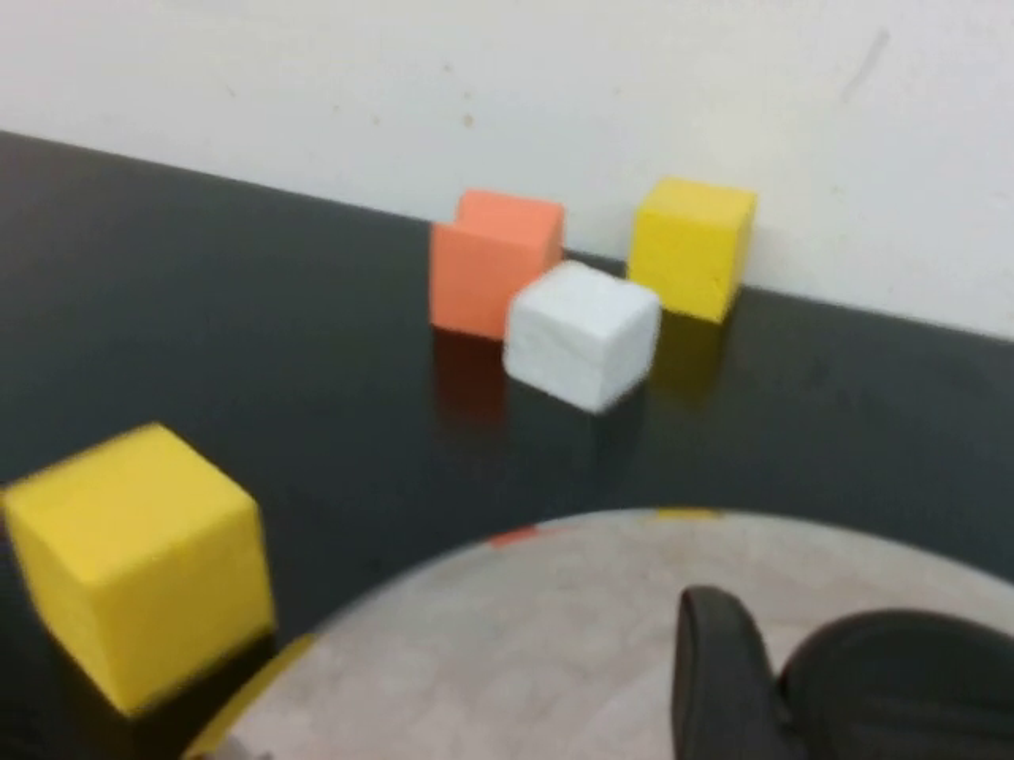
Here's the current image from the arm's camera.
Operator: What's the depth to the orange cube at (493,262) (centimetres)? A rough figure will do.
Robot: ~31 cm
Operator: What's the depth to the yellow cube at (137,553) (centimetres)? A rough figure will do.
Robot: ~17 cm
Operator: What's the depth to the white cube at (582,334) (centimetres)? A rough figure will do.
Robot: ~28 cm
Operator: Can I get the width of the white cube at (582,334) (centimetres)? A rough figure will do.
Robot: ~5 cm
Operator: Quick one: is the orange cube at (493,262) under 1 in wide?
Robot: nope
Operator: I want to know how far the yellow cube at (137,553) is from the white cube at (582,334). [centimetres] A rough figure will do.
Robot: ~15 cm
